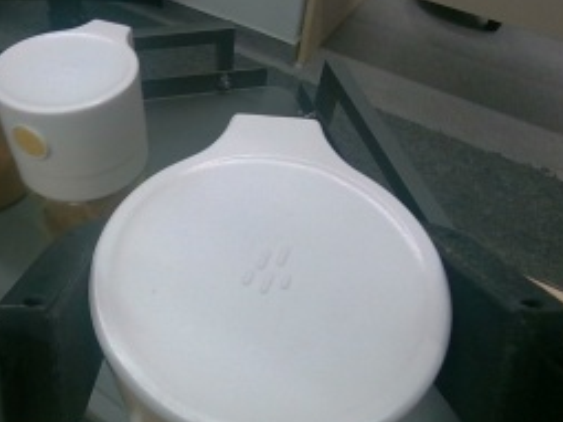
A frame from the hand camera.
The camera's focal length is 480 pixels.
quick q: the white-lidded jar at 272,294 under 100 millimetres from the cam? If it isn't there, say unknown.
yes
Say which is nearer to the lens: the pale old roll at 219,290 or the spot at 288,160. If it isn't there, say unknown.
unknown
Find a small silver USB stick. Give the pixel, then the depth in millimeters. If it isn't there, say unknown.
unknown
